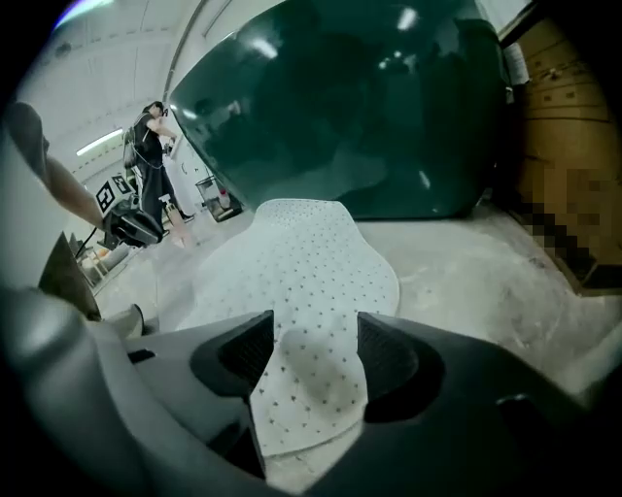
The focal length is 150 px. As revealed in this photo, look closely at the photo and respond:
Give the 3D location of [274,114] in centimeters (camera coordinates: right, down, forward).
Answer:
(-8.5, -29.2, 26.5)

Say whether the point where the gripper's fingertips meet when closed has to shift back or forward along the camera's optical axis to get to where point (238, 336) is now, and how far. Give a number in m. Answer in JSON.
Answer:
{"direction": "back", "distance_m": 0.048}

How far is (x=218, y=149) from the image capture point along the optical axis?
37.8 centimetres

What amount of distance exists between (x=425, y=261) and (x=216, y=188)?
1.06 m

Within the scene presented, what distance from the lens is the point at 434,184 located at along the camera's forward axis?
0.26 m

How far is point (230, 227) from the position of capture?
64.5 cm

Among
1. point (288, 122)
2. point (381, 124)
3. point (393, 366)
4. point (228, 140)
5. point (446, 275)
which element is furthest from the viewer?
point (228, 140)

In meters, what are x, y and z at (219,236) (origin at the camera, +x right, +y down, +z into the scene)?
(-0.406, -0.030, 0.582)

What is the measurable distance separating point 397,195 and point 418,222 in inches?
3.43

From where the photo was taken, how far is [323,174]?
336 mm

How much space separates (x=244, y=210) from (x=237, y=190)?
47.7cm

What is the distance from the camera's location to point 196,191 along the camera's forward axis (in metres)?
1.18

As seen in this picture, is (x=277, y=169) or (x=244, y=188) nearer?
(x=277, y=169)

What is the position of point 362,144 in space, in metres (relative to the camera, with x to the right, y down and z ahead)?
(0.102, -0.202, 0.260)

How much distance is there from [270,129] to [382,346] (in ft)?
1.38

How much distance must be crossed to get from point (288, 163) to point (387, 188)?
0.815 feet

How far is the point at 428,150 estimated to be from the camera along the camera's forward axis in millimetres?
219

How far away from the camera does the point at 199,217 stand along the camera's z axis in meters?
1.33

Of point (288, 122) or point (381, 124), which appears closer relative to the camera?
point (381, 124)

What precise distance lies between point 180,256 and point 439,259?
894mm

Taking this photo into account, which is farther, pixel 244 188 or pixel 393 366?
pixel 244 188

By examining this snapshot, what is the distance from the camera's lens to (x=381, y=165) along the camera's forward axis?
274mm

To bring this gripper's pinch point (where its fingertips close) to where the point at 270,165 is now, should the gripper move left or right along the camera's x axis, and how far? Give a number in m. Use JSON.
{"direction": "left", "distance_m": 0.106}

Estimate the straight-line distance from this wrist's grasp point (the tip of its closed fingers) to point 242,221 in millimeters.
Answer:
676

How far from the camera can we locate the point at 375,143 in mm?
249

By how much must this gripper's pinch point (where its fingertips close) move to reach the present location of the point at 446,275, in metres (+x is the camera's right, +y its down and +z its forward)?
(0.210, -0.004, 0.068)

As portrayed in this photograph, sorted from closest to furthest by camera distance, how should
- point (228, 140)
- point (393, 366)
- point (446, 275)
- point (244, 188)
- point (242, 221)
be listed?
point (393, 366) < point (446, 275) < point (228, 140) < point (244, 188) < point (242, 221)
